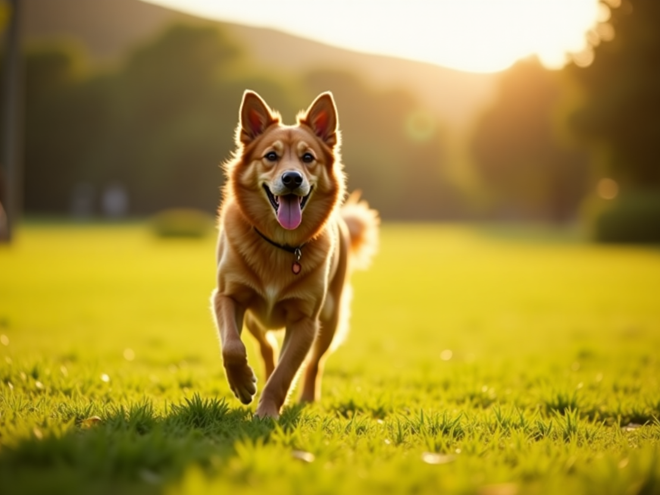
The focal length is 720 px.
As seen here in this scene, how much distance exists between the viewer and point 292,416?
14.3ft

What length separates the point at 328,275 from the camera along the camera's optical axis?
530 centimetres

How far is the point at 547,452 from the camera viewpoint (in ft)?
12.1

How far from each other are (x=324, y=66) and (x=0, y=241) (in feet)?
183

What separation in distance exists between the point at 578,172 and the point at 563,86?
35.6 ft

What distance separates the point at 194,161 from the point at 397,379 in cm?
5220

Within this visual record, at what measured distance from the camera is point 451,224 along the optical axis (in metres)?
57.9

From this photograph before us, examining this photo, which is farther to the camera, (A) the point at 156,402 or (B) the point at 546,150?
(B) the point at 546,150

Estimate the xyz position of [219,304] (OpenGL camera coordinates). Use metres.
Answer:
(-0.73, -0.37, -4.72)

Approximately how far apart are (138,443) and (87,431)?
53 centimetres

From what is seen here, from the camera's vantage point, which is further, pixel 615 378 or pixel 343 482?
pixel 615 378

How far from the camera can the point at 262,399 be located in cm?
447

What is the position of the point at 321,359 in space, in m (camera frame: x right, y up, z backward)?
(-0.07, -0.88, -5.67)

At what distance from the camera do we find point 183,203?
58065mm

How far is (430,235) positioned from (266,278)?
116 ft

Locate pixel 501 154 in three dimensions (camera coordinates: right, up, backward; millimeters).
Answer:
(12565, 6762, -52694)

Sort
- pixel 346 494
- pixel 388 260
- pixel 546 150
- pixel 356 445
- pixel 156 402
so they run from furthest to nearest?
pixel 546 150 → pixel 388 260 → pixel 156 402 → pixel 356 445 → pixel 346 494

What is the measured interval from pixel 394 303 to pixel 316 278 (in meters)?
9.17

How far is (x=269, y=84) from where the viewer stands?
62.3 metres

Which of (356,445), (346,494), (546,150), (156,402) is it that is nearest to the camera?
(346,494)

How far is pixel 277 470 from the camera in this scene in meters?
3.09

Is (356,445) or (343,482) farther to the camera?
(356,445)

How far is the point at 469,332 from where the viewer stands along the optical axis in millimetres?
10336
